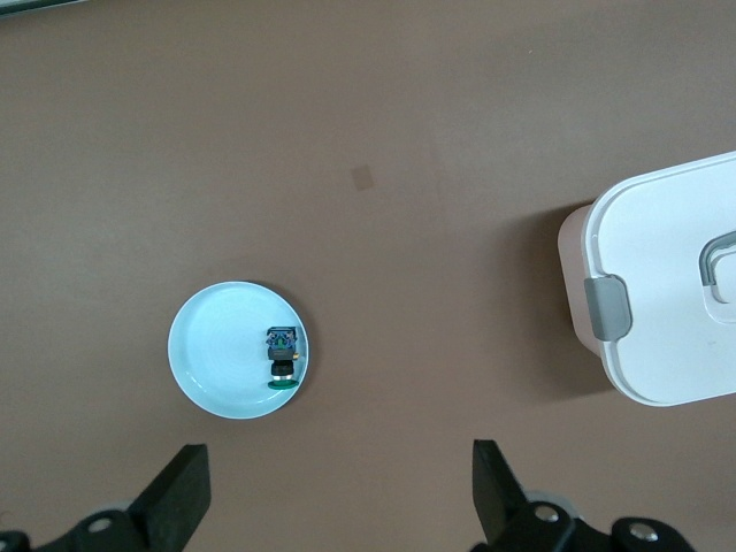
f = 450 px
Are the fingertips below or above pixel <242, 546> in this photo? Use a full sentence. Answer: In the photo, the fingertips are above pixel <242, 546>.
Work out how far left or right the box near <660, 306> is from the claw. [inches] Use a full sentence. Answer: Measured sideways from the fingers, the position of the box near <660, 306> is 11.5 inches to the right.
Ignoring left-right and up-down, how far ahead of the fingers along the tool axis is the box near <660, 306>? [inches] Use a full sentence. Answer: Ignoring sideways offset, the box near <660, 306> is ahead of the fingertips along the gripper's axis by 10.6 inches.
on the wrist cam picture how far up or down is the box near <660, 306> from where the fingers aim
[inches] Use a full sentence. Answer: In the gripper frame, the vertical correction needed to align with the box near <660, 306> is 0.5 inches up.
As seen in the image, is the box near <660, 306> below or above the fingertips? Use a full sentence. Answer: In the image, the box near <660, 306> is above the fingertips.
